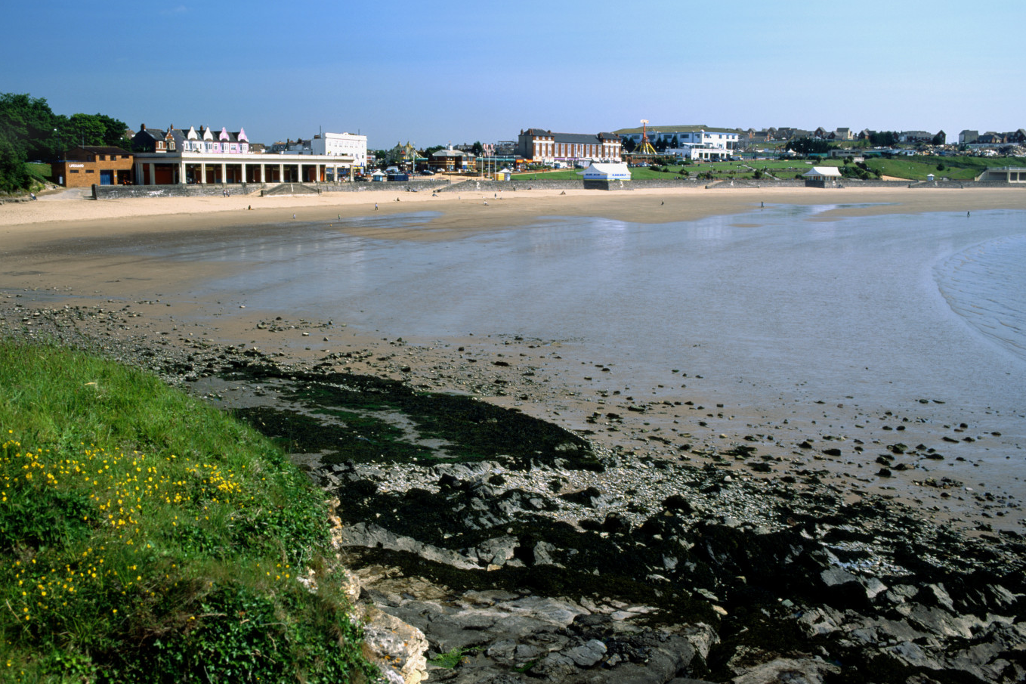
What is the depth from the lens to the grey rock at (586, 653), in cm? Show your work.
Opposite edges: (572, 660), (606, 646)
Real size across the line of sight ≈ 32.8 cm
Size in the image = sqrt((606 - 572)^2 + (660 - 646)^2) = 37 px
Focal length ≈ 790 px
Depth = focal length * real size / size in the image = 790 * 32.8 / 37 = 700.3 cm
